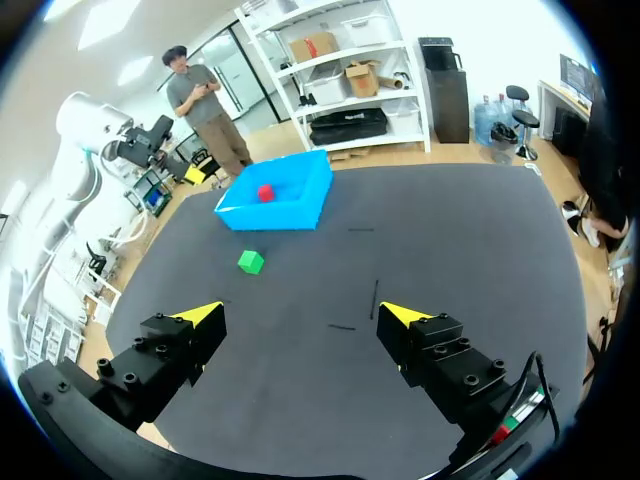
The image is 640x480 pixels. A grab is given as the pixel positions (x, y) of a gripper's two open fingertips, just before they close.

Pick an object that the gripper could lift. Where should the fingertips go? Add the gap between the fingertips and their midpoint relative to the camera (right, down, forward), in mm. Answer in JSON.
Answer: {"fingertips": [[250, 283], [262, 248]], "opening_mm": 77, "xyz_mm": [-94, 58, 373]}

